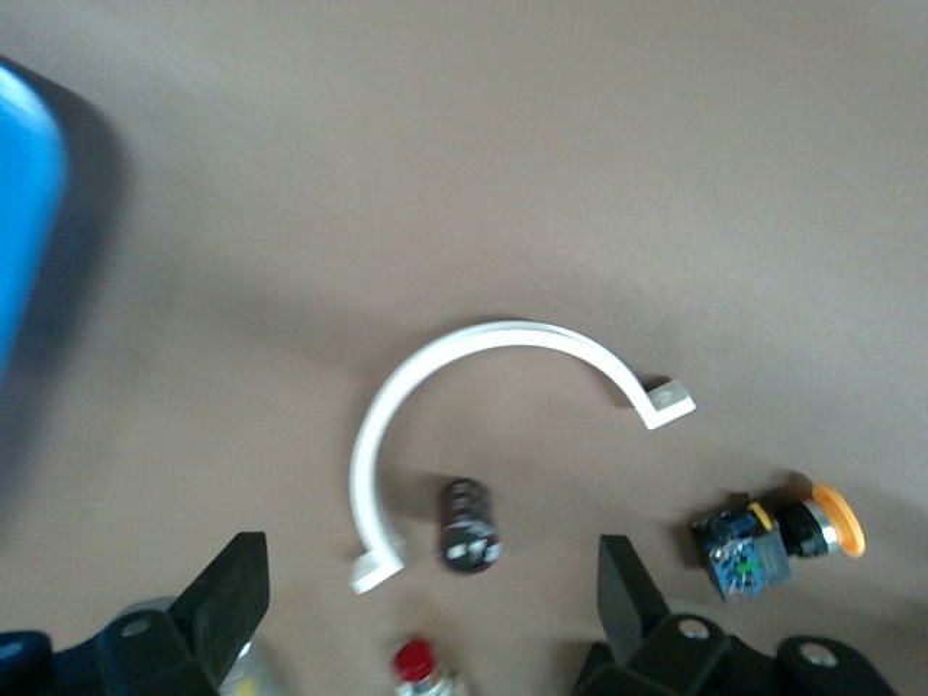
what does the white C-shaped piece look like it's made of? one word plastic
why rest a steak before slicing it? so it keeps more of its juices
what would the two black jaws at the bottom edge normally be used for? gripping and picking up objects
the object at [470, 522] how wide
Give it in centimetres. Digits only. 2.7
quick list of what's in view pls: white curved piece, dark cylinder, red-capped item, blue item with orange disc, large blue object, clear item, black gripper jaws
Need depth of the object at [470, 522] from the camera. Give it in centimetres. Digits only. 26.5
